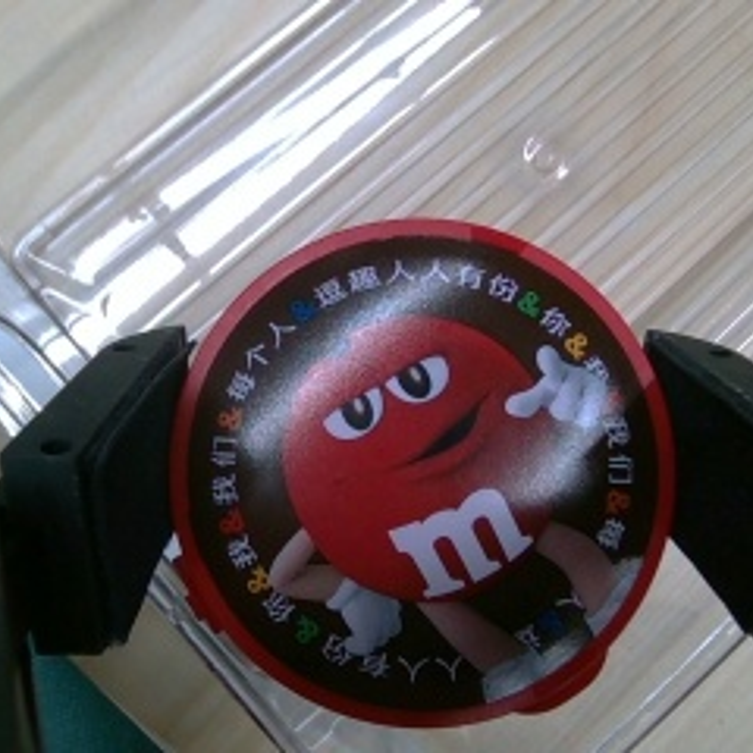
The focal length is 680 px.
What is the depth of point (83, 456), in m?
0.070
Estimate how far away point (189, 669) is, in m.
0.171
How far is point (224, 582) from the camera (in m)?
0.084
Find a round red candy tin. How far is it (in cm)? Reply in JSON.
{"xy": [421, 462], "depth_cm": 8.4}
